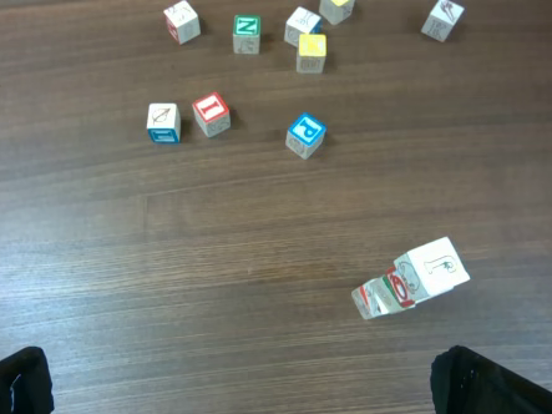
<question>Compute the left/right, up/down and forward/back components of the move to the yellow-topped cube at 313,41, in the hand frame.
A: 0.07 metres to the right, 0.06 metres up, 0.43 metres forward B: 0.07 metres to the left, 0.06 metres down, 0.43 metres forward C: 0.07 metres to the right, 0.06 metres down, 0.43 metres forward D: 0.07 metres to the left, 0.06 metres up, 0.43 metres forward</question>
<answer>A</answer>
